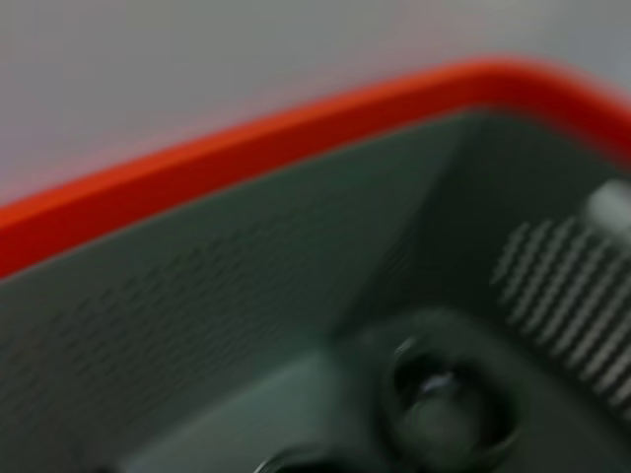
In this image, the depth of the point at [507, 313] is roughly 369 mm.
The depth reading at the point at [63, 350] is 250 mm.
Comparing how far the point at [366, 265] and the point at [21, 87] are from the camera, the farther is the point at [366, 265].
